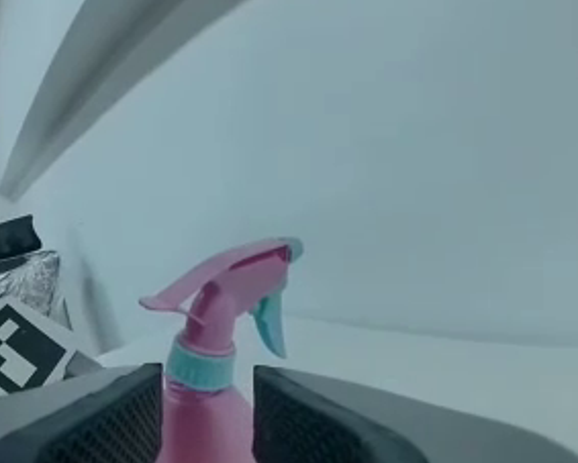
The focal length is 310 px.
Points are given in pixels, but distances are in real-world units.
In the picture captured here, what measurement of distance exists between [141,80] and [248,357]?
0.660 metres

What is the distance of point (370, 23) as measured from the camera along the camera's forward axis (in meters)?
0.356

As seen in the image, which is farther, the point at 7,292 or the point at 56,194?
the point at 56,194

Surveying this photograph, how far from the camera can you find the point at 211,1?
46.9cm

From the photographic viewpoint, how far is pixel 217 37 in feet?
1.598

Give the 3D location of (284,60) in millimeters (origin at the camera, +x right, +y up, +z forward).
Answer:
(3, 258, 433)

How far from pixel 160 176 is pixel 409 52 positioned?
56.8cm

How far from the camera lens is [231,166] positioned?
54.3 cm

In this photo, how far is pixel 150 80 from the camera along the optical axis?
619 millimetres

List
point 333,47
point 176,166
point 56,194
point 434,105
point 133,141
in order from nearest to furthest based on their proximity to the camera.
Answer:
point 434,105 < point 333,47 < point 176,166 < point 133,141 < point 56,194

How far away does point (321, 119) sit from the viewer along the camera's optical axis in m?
0.431

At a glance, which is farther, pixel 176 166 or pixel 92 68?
pixel 92 68

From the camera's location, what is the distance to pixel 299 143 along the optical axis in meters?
0.459

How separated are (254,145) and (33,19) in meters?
0.982

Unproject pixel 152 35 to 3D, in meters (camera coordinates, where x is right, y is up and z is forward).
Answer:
(-0.293, 0.455, 0.579)

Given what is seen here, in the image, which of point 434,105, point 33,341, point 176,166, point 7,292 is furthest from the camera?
point 7,292

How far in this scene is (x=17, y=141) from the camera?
42.71 inches

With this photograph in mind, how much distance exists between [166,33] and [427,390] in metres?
0.757

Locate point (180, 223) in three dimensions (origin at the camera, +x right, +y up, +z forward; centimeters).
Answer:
(-24.3, 1.7, 66.8)

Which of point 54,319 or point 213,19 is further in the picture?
point 54,319

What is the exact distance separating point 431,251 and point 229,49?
0.448 m

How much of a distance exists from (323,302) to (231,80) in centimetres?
40.6

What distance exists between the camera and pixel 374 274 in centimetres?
44.5
